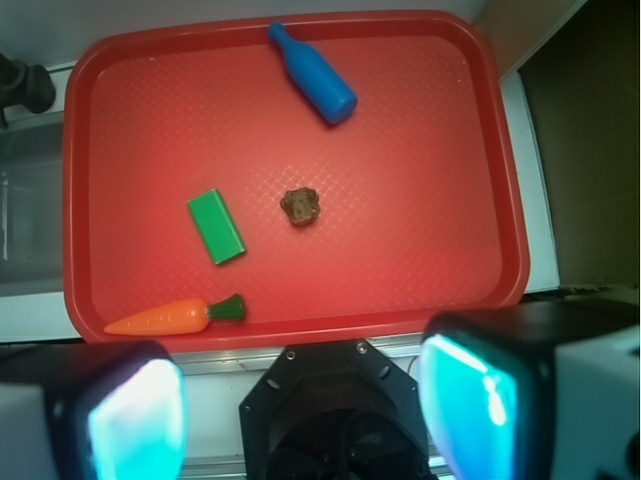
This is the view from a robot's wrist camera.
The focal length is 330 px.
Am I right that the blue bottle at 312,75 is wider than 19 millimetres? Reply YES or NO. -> YES
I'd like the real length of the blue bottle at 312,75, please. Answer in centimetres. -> 11.8 centimetres
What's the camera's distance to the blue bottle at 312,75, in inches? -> 11.9 inches
